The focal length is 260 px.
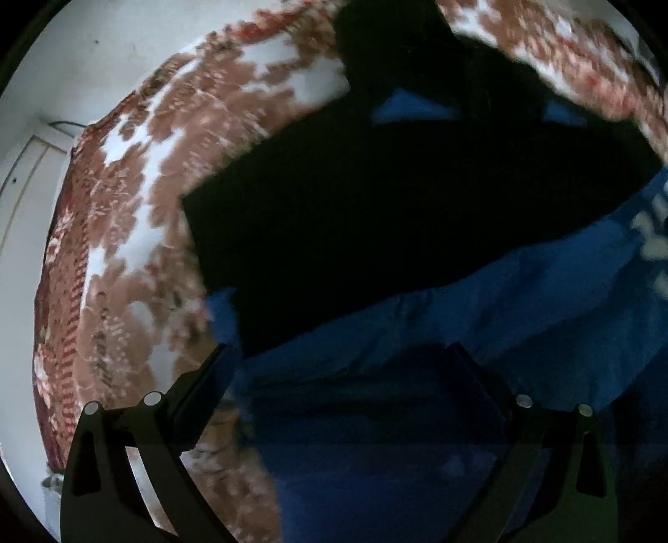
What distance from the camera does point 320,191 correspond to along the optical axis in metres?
0.14

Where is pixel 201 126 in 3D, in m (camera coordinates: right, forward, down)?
(-0.173, 0.251, -0.187)

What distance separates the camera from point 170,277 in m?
0.18

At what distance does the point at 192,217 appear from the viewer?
0.16 meters

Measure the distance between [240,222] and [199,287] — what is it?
0.06 m

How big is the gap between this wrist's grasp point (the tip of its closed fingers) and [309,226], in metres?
0.06

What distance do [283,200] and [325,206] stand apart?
26 mm

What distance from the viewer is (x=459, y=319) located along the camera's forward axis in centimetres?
12.3

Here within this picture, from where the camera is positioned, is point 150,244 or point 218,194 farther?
point 150,244

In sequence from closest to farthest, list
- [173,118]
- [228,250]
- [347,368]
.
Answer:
1. [347,368]
2. [228,250]
3. [173,118]

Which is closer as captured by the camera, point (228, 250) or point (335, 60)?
point (228, 250)

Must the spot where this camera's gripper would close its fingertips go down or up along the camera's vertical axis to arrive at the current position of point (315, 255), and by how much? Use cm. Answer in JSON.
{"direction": "up", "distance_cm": 4.5}

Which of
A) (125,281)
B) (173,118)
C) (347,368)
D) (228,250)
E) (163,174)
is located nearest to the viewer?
(347,368)

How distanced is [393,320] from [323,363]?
0.04 meters

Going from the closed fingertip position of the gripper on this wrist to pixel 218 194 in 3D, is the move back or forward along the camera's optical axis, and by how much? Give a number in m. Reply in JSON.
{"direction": "forward", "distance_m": 0.025}

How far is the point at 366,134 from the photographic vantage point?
0.506ft

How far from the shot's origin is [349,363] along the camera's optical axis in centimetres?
12.1

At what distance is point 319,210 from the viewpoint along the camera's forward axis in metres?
0.14

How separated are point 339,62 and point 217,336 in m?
0.34

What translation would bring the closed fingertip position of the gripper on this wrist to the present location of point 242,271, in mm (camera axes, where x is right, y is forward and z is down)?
(-53, 7, -37)

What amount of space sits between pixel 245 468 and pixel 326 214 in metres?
0.17

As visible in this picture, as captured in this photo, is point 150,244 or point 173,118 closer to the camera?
point 150,244

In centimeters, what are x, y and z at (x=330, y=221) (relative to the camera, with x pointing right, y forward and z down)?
(-0.4, 13.9, -3.0)

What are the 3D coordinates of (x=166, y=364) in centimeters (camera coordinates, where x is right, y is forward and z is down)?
(-13.2, 15.6, 6.9)

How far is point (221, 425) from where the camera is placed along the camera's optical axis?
135mm

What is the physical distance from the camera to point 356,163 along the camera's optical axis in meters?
0.15

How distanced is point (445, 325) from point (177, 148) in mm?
344
